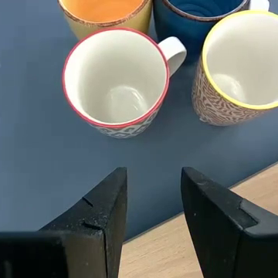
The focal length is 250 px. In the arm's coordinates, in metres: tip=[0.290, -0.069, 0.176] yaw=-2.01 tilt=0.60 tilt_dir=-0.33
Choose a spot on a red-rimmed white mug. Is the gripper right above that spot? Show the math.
Red-rimmed white mug: at (115, 83)
Going straight down, the gripper lands at: (159, 193)
Error right in the picture ≈ -0.049 m
Error up in the picture ≈ 0.120 m
Picture right, in the arm's axes = (cos(yaw), sin(yaw)) = (cos(-2.01), sin(-2.01)) = (-0.425, -0.905)
Picture up, in the arm's axes = (-sin(yaw), cos(yaw)) = (0.905, -0.425)
Move = error right × picture right + error up × picture up = -0.049 × (-0.425, -0.905) + 0.120 × (0.905, -0.425) = (0.129, -0.007) m
New position = tip + move = (0.290, -0.069) + (0.129, -0.007) = (0.419, -0.076) m
Distance to move = √(0.129² + (-0.007)²) = 0.129 m
Lined up (within 0.02 m)? 0.129 ≥ 0.02, so no
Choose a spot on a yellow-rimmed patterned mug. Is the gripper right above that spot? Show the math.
Yellow-rimmed patterned mug: at (254, 65)
Going straight down, the gripper lands at: (159, 193)
Error right in the picture ≈ 0.097 m
Error up in the picture ≈ 0.124 m
Picture right, in the arm's axes = (cos(yaw), sin(yaw)) = (cos(-2.01), sin(-2.01)) = (-0.425, -0.905)
Picture up, in the arm's axes = (-sin(yaw), cos(yaw)) = (0.905, -0.425)
Move = error right × picture right + error up × picture up = 0.097 × (-0.425, -0.905) + 0.124 × (0.905, -0.425) = (0.071, -0.140) m
New position = tip + move = (0.290, -0.069) + (0.071, -0.140) = (0.361, -0.209) m
Distance to move = √(0.071² + (-0.140)²) = 0.157 m
Lined up (within 0.02 m)? 0.157 ≥ 0.02, so no
